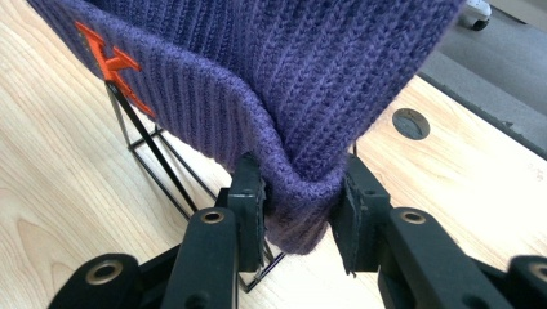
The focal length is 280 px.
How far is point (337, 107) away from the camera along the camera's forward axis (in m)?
0.065

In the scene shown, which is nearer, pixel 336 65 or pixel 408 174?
pixel 336 65

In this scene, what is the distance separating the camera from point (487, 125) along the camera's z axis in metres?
0.367

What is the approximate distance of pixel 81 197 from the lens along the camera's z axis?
0.268 m

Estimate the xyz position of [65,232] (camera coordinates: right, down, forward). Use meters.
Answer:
(-0.188, 0.071, 0.251)

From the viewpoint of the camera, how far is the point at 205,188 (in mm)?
282

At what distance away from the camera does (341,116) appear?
6.6 centimetres

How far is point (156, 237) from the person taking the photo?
0.257m

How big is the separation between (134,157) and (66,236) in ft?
0.302

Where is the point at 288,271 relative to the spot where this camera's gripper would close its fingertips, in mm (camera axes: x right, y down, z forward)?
(5, 100, 142)

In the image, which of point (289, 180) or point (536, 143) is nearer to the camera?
point (289, 180)

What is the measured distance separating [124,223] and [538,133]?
5.010 ft

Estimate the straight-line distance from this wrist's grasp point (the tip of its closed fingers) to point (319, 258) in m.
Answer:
0.179

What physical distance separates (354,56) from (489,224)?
33.5cm

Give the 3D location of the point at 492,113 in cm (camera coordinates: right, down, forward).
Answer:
(92.7, -17.1, 117.7)

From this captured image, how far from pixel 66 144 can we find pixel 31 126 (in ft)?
0.154

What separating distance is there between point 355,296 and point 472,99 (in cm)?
129.4

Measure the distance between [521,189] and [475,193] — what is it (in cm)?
6.2

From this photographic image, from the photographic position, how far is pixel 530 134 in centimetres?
114.2

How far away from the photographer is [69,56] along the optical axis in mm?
352

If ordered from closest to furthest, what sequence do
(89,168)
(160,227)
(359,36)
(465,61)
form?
(359,36), (160,227), (89,168), (465,61)

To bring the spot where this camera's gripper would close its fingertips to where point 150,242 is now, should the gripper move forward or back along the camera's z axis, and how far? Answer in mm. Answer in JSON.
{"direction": "forward", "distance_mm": 142}

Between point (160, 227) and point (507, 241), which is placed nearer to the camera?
point (160, 227)

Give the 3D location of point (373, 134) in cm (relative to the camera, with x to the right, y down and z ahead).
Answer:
(12.2, -2.4, 34.0)

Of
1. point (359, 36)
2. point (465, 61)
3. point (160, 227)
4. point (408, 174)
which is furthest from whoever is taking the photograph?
point (465, 61)

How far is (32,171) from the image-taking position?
0.902 ft

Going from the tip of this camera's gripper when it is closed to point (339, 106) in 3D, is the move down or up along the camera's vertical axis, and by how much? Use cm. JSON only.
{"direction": "up", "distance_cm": 1.8}
